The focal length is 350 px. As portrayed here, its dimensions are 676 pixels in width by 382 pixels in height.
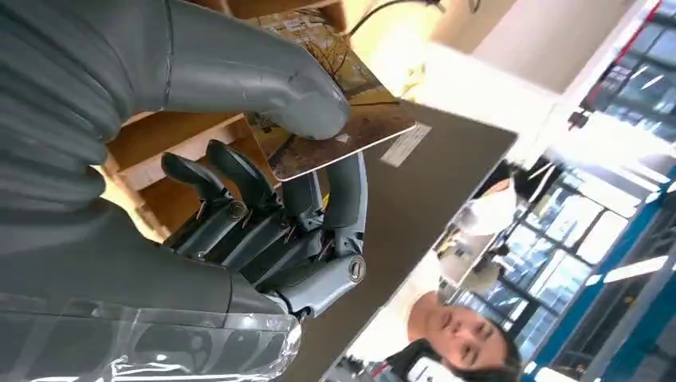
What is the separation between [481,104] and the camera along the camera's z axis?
617mm

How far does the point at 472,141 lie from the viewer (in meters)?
0.377

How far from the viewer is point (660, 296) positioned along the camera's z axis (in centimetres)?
270.9

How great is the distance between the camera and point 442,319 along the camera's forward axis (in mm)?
866

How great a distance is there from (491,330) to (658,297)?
2925mm

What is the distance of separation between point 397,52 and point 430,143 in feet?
0.721

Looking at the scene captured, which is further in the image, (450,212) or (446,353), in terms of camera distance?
(446,353)

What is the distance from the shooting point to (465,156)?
1.210 ft

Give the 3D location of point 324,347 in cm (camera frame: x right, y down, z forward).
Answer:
(-1.3, 14.8, 32.9)

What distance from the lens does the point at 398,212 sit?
36.8cm

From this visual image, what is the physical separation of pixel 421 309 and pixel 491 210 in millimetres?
1086

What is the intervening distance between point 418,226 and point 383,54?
296 millimetres

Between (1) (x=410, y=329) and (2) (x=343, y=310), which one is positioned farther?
(1) (x=410, y=329)

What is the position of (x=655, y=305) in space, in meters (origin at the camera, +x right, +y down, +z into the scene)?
(2.509, 0.894, 2.707)

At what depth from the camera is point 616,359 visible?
8.944ft

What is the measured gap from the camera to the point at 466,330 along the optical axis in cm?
81.7

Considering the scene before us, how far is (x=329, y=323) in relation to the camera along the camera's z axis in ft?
1.110

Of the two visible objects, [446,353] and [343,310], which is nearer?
[343,310]

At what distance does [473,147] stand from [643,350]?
11.460 ft

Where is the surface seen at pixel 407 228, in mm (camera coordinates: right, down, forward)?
(70, 36, 352)

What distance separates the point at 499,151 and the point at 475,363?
628 millimetres
